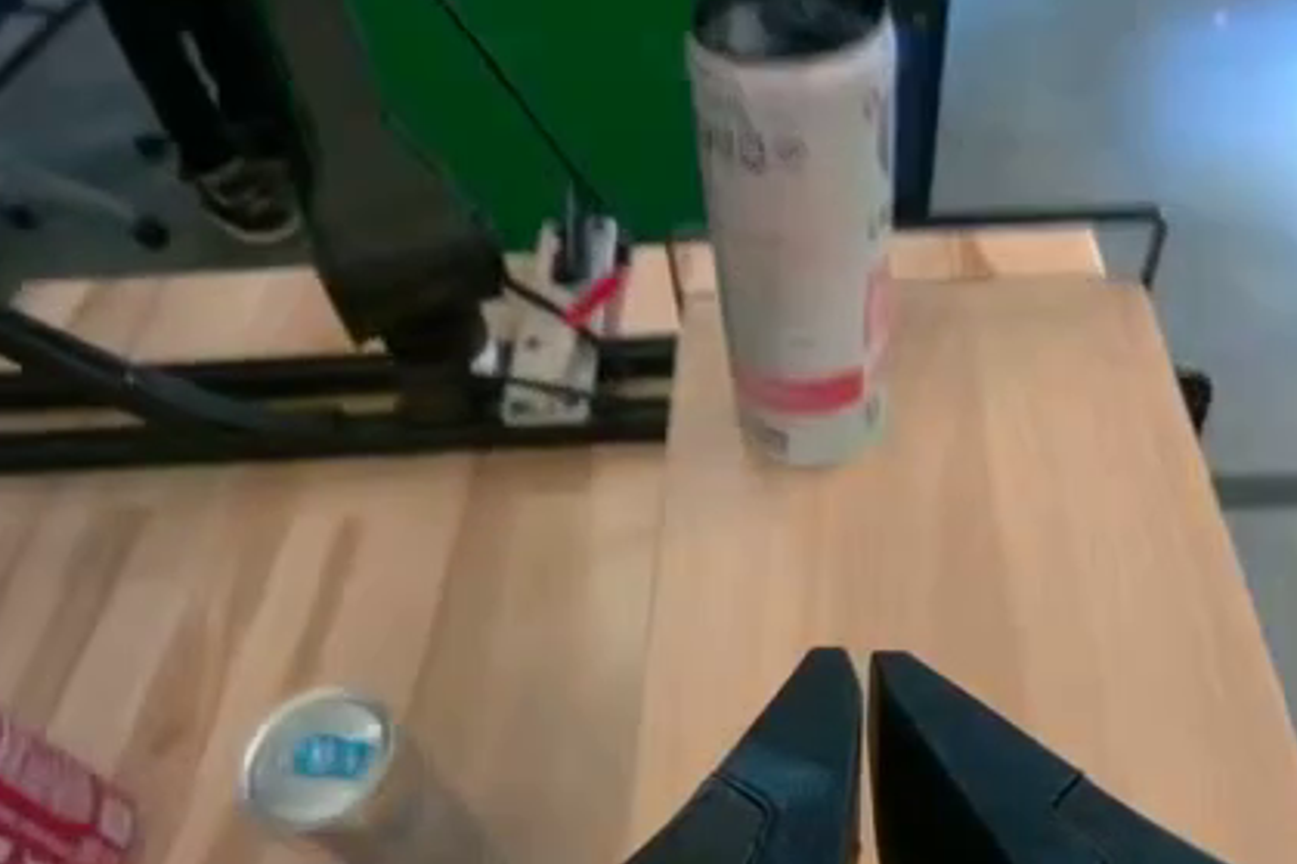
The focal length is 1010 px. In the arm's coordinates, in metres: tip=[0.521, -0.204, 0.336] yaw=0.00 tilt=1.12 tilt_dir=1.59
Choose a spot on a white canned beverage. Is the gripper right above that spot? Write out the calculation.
White canned beverage: at (793, 48)
Going straight down, the gripper lands: below the image
Offset right in the image ≈ -0.009 m
Offset up in the image ≈ 0.208 m
Image right, in the arm's axes = (cos(yaw), sin(yaw)) = (cos(0.00), sin(0.00)) = (1.000, 0.000)
Image up, in the arm's axes = (-sin(yaw), cos(yaw)) = (0.000, 1.000)
Move = offset right × image right + offset up × image up = -0.009 × (1.000, 0.000) + 0.208 × (0.000, 1.000) = (-0.009, 0.208) m
Goal = tip + move = (0.521, -0.204) + (-0.009, 0.208) = (0.512, 0.004) m
Distance to move = √((-0.009)² + 0.208²) = 0.208 m
Lined up (within 0.02 m)? 0.208 ≥ 0.02, so no
